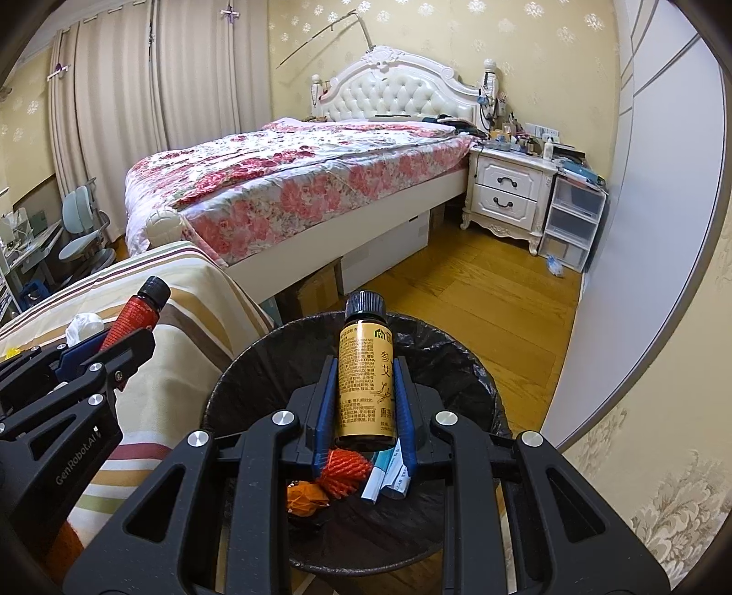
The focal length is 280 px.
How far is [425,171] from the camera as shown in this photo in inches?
48.40

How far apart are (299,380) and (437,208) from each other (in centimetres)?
151.9

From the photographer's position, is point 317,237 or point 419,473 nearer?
point 419,473

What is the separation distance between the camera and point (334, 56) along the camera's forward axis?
207.0 centimetres

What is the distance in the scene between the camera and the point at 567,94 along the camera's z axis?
1117 mm

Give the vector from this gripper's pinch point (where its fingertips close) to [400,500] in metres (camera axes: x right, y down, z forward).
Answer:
(0.033, 0.165, 0.094)

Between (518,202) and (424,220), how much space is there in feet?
1.94

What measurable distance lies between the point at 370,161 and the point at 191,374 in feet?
3.09

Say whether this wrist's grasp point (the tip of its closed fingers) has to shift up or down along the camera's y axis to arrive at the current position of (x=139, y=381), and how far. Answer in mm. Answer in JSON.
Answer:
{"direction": "down", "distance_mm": 32}

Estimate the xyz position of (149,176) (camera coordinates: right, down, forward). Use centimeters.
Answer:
(-110.8, -60.7, 102.2)

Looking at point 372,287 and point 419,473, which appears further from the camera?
point 372,287

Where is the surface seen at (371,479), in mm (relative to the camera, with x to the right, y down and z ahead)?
(5, 198, 257)

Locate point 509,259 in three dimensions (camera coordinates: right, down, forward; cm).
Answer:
(82.4, -20.8, 147.7)

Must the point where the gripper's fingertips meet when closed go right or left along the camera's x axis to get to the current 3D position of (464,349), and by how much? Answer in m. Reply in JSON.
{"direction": "right", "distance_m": 0.099}

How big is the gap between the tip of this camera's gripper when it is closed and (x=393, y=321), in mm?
191

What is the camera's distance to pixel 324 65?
219.3cm

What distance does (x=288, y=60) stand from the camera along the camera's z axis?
231.1 cm

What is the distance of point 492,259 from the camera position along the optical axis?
1.48 meters

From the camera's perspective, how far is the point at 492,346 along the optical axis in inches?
39.20

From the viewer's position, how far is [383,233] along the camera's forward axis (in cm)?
121.2

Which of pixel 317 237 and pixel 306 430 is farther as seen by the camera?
pixel 317 237

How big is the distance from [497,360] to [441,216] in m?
1.06

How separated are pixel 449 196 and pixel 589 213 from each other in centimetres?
85.9

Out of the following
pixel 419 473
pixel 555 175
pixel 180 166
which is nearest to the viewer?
pixel 419 473

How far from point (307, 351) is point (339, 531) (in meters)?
0.20

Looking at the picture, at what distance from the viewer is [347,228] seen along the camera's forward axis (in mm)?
1016

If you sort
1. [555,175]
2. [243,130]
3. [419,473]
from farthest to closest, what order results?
[243,130] → [555,175] → [419,473]
